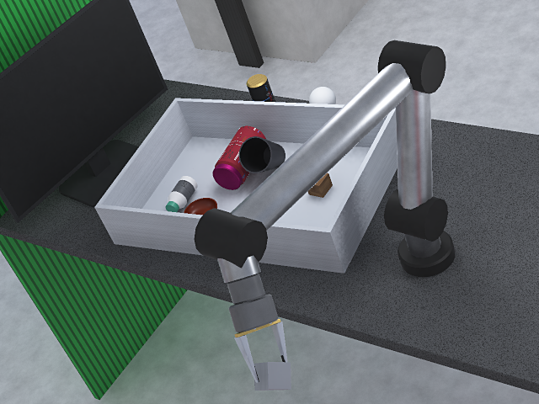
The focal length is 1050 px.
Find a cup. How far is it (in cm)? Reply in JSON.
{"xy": [260, 155], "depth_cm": 250.5}
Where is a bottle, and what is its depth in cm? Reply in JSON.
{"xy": [181, 194], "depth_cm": 247.4}
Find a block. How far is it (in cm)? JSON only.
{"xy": [273, 376], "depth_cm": 178.2}
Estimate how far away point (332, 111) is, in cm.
242.9
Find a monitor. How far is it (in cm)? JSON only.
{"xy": [74, 107], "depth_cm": 256.3}
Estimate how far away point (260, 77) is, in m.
2.575
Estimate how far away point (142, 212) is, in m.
2.335
